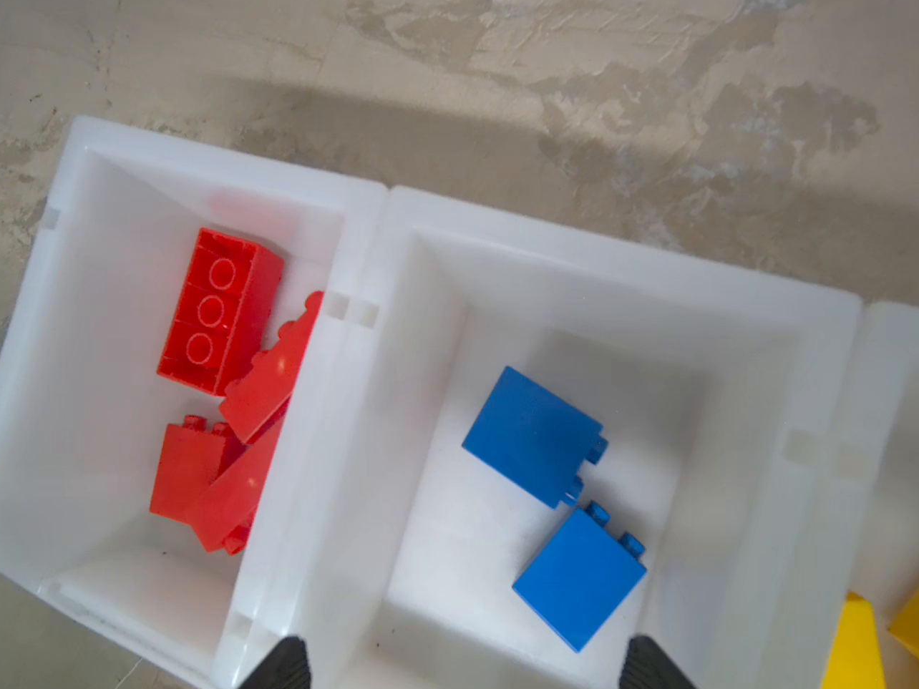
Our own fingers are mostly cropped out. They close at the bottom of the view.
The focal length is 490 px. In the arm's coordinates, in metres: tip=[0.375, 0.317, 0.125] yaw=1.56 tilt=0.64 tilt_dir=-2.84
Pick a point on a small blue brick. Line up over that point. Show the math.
Small blue brick: at (576, 582)
Going straight down, the gripper lands at: (516, 572)
Gap right in the picture ≈ 0.021 m
Gap up in the picture ≈ -0.003 m
Picture right, in the arm's axes = (cos(yaw), sin(yaw)) = (cos(1.56), sin(1.56)) = (0.011, 1.000)
Picture up, in the arm's axes = (-sin(yaw), cos(yaw)) = (-1.000, 0.011)
Move = gap right · picture right + gap up · picture up = 0.021 · (0.011, 1.000) + (-0.003) · (-1.000, 0.011) = (0.003, 0.021) m
New position = tip + move = (0.375, 0.317) + (0.003, 0.021) = (0.378, 0.338) m
Distance to move = √(0.003² + 0.021²) = 0.021 m
Lined up already (within 0.02 m)? 0.021 ≥ 0.02, so no
